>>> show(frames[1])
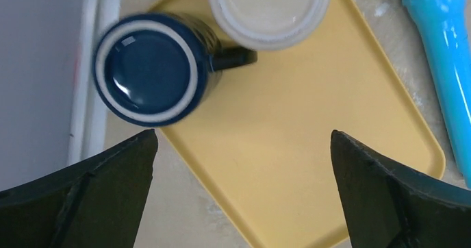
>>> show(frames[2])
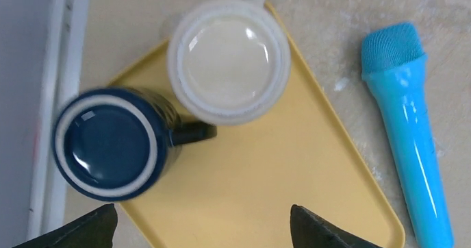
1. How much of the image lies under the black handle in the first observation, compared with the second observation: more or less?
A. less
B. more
B
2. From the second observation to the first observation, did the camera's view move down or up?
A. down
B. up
A
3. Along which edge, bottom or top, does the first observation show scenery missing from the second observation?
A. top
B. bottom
B
